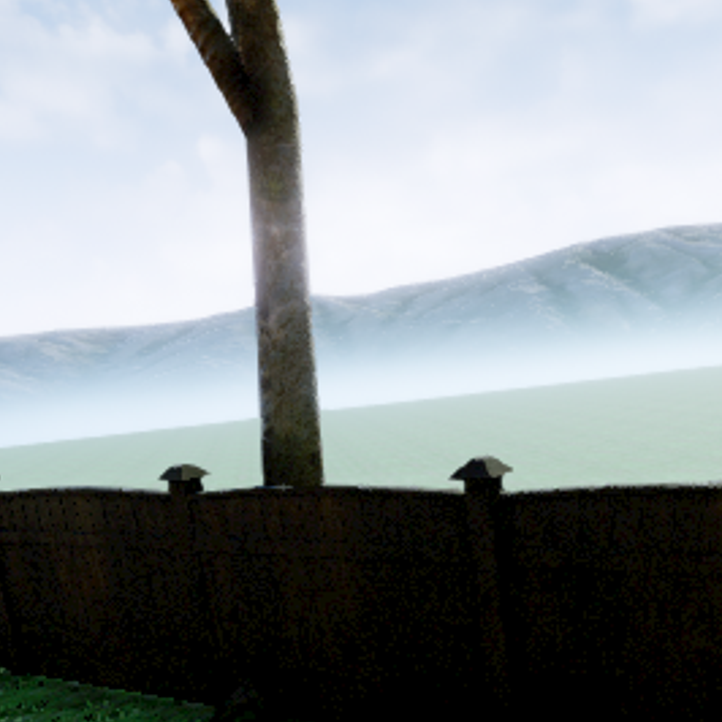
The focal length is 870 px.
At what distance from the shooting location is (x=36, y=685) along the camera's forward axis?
934 centimetres

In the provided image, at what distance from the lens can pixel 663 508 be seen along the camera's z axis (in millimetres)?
5118

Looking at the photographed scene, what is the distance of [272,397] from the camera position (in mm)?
7715

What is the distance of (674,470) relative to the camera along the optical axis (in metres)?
19.3

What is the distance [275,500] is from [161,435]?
47899mm

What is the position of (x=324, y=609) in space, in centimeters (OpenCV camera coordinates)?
(-29, 204, 696)

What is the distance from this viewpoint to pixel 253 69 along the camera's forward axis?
25.9 feet

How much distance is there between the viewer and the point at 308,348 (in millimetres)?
7844

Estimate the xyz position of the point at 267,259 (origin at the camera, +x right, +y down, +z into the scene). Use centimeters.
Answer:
(-70, -74, 779)

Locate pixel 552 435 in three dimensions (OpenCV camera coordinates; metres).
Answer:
(6.77, 2.68, 29.90)

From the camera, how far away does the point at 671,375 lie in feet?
189

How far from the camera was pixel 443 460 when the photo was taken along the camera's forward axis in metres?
26.7

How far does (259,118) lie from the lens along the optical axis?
7886mm
